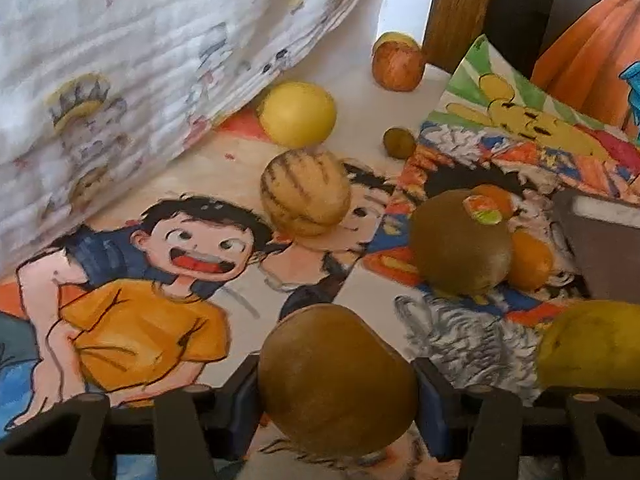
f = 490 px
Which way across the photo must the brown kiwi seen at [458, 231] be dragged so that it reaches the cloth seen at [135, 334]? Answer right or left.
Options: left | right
left
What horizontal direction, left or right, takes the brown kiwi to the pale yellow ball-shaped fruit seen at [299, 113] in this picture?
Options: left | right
left
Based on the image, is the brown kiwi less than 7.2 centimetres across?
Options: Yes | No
Yes
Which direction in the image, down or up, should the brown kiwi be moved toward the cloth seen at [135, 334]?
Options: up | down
down
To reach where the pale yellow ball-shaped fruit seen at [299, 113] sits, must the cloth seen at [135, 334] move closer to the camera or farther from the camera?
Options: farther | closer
farther
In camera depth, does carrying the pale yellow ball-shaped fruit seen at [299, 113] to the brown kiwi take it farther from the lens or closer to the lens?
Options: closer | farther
closer
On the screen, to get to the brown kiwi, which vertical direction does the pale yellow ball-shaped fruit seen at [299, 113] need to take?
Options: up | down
down
